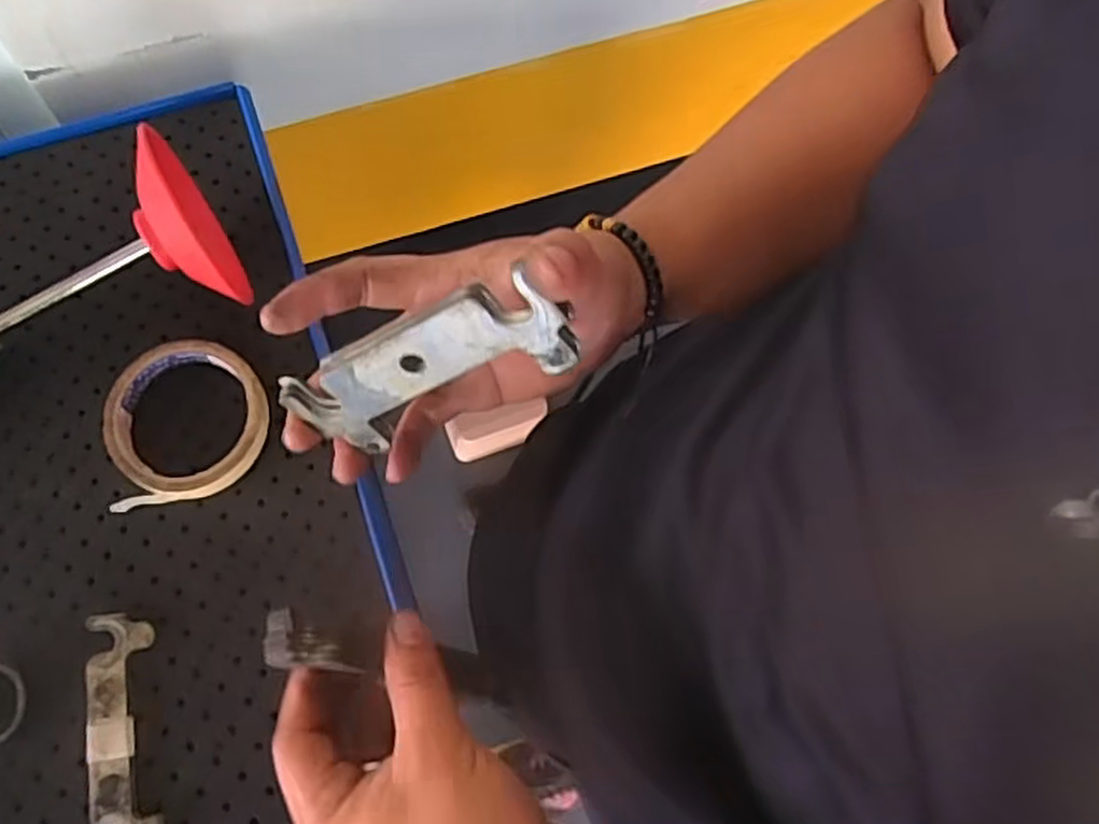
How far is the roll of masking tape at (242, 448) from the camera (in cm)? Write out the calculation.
Edges: (186, 340), (186, 502)
Physical span ≈ 9.5 cm
Apparent span = 502 − 340 = 162 px
Focal length ≈ 810 px
Depth = focal length × physical span / apparent span = 810 × 9.5 / 162 = 47.5 cm
